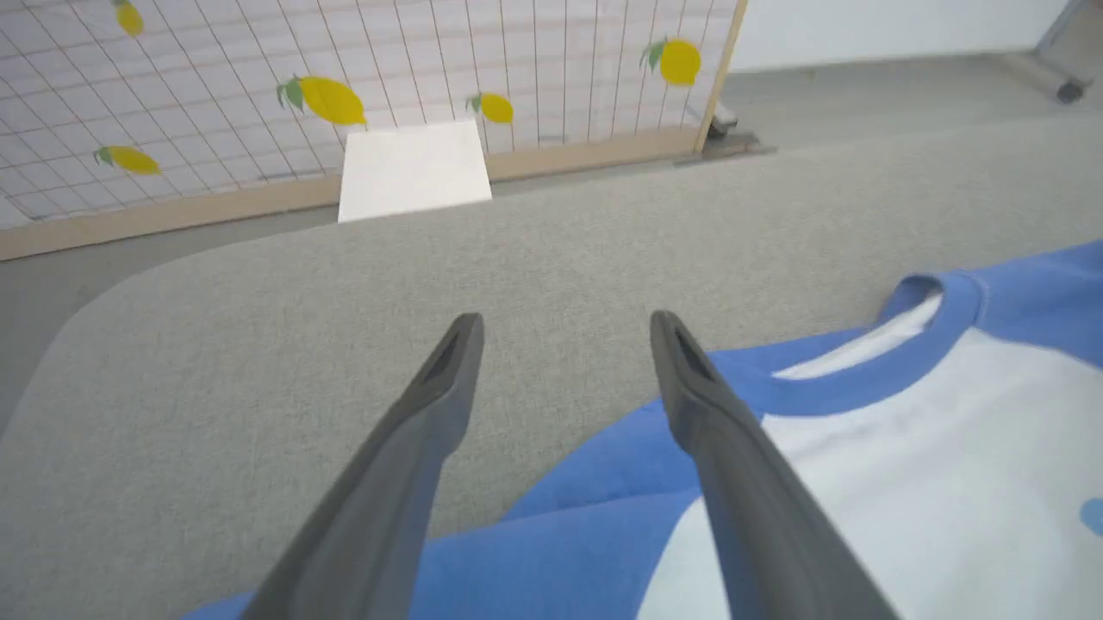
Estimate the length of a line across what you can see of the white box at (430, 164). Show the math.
Physical size: about 22.2 cm
Edge pixels: (342, 178), (483, 157)
Apparent size = sqrt((483 - 342)^2 + (178 - 157)^2) = 143 px
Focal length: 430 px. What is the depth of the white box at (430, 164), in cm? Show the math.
Depth = focal length * physical size / apparent size = 430 * 22.2 / 143 = 66.8 cm
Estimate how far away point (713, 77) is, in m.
0.785
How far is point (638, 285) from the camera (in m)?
0.251
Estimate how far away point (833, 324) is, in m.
0.230
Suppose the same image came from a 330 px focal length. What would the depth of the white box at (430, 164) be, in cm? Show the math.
Depth = focal length * physical size / apparent size = 330 * 22.2 / 143 = 51.2 cm
